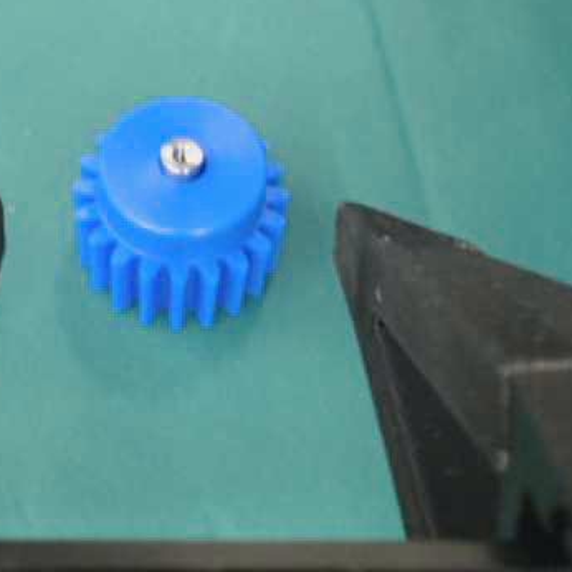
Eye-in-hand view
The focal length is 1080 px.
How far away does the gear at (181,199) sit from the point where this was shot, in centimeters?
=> 30.4 centimeters.
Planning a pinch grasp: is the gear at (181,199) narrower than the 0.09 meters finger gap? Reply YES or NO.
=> YES.
